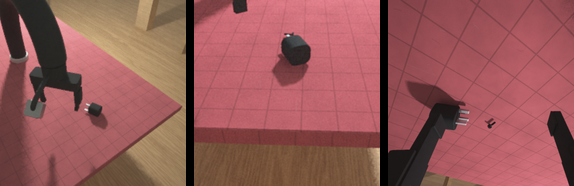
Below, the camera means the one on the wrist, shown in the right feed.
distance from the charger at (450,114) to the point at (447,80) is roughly 0.059 metres
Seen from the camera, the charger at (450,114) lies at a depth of 0.235 metres.
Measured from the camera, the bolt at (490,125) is 0.274 metres away.
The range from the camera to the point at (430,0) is 0.164 metres.
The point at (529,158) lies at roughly 0.349 metres from the camera.
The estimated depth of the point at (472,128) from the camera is 0.299 metres.
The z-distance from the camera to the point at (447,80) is 0.229 metres.
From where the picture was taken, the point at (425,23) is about 0.181 metres away.
